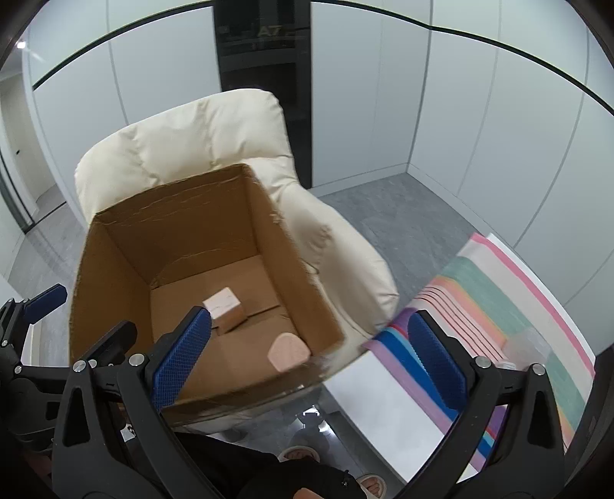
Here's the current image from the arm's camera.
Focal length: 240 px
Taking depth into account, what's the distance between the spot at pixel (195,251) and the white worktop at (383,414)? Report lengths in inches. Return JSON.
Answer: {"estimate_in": 16.8}
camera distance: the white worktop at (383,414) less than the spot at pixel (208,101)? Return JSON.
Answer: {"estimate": true}
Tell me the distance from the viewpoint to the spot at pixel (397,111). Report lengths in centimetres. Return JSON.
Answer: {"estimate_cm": 112.7}
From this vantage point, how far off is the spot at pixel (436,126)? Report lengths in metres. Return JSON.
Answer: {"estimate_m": 1.128}
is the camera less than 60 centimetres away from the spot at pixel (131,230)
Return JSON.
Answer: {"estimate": true}
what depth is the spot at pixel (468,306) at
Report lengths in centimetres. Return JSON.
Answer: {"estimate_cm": 35.5}
